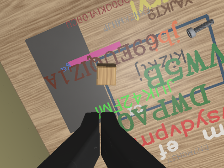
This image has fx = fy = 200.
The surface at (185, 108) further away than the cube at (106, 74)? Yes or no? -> Yes.
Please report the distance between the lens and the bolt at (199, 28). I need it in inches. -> Estimated at 8.8 in.
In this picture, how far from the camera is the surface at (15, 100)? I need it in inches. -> It's about 22.5 in away.
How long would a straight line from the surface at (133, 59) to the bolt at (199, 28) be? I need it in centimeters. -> I'd say 8.0 cm.
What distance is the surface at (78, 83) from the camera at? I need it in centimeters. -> 24.6 cm, roughly.
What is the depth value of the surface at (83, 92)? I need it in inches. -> That's 9.8 in.
